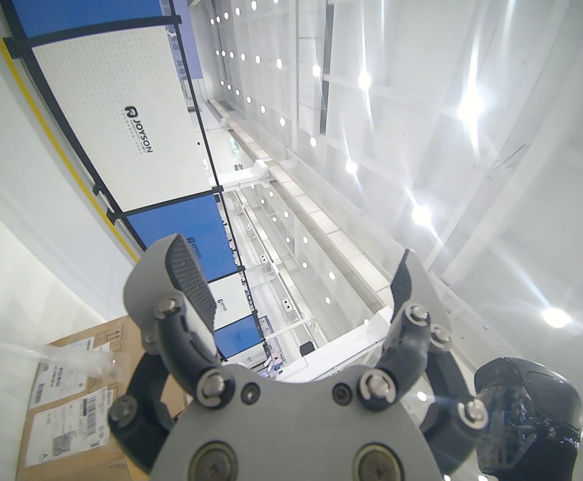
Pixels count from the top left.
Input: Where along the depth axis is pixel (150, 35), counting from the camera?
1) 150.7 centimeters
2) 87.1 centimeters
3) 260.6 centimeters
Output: 1
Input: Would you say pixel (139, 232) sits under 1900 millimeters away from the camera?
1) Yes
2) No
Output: 2
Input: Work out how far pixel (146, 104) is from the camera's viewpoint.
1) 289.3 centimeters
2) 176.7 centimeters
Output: 2
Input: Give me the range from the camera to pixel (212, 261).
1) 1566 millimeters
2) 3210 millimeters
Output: 2
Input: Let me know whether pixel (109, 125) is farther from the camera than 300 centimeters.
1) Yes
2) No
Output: 2
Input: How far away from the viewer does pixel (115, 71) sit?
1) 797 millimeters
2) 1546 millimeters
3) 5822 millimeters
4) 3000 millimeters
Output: 2
